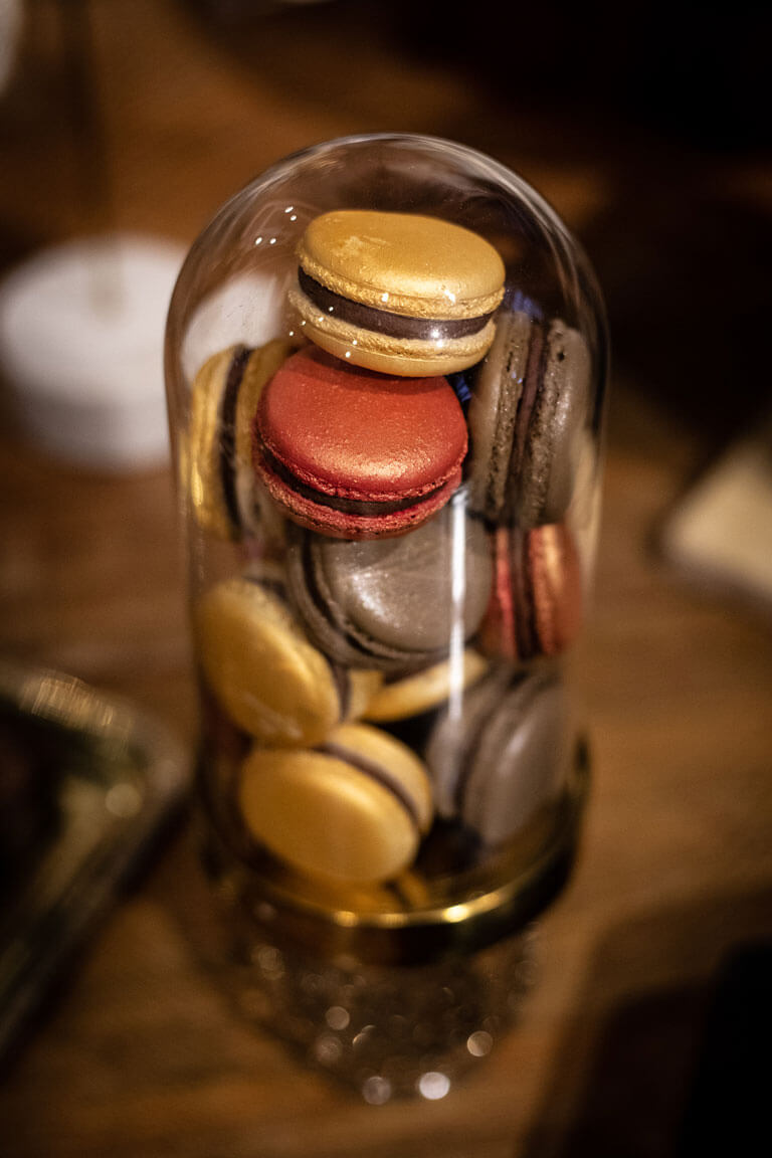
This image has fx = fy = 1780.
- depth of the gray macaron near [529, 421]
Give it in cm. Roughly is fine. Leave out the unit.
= 39
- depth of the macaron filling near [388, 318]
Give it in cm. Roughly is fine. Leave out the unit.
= 37
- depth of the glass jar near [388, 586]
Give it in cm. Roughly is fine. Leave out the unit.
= 40
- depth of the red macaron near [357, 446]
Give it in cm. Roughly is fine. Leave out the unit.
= 37
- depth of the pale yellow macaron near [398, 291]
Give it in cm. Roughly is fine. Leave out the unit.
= 37
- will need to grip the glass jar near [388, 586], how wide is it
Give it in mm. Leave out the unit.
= 92
